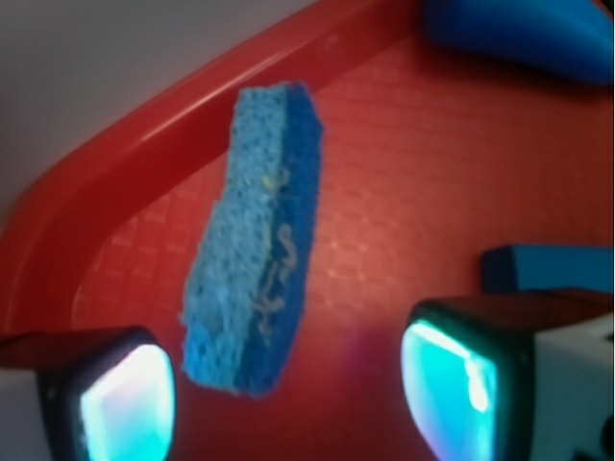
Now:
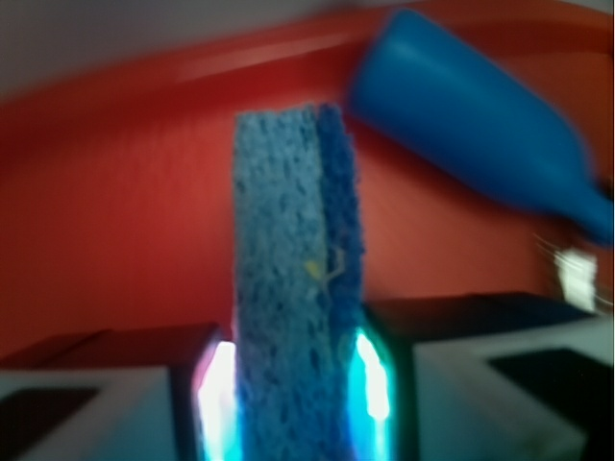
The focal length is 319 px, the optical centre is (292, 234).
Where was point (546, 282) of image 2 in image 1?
out of view
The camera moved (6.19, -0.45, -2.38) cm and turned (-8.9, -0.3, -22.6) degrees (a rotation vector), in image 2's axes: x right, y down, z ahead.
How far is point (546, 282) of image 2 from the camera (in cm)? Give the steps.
In image 1: out of view, so can't triangulate
Estimated depth ≈ 12.7 cm
